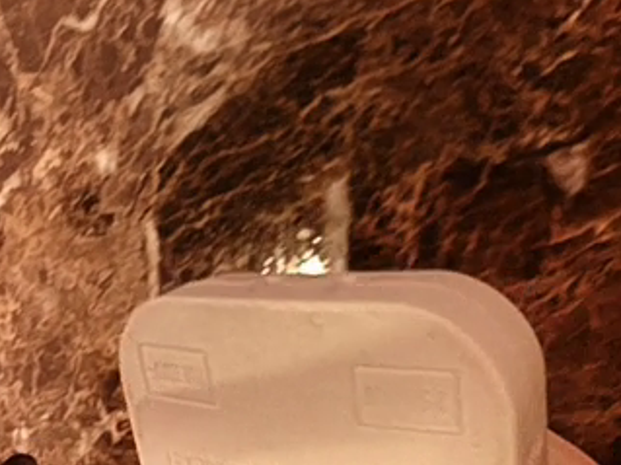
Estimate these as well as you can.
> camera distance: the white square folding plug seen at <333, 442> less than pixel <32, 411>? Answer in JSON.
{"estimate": true}
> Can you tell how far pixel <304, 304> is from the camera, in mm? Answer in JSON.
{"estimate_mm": 87}
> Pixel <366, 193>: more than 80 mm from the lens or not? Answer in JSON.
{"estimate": true}
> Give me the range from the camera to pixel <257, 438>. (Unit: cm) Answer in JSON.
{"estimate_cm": 9.5}
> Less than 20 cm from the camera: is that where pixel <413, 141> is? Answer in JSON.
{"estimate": true}
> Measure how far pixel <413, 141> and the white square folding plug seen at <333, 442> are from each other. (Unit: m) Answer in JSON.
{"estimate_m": 0.058}
